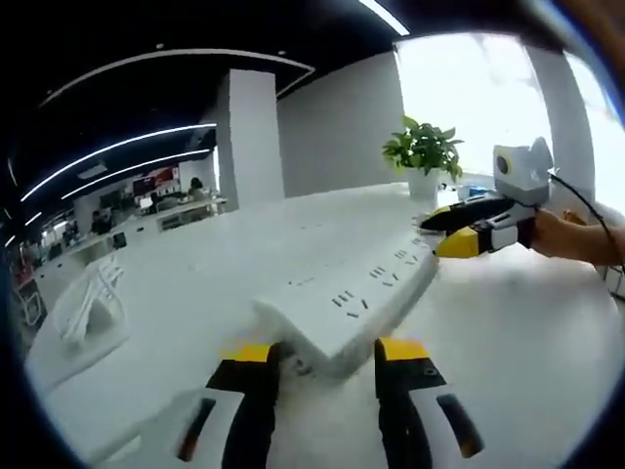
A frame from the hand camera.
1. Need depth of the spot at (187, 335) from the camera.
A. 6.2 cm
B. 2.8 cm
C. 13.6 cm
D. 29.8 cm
C
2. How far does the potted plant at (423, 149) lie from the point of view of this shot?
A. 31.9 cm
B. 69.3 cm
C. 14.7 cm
B
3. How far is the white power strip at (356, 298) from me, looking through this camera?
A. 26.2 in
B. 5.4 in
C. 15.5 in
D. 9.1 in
B
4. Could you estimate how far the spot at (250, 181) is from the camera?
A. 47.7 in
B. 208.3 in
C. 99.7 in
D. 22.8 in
C
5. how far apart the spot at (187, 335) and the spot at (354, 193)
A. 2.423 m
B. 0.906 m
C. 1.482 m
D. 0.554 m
B
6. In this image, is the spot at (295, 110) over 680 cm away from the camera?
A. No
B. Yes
A
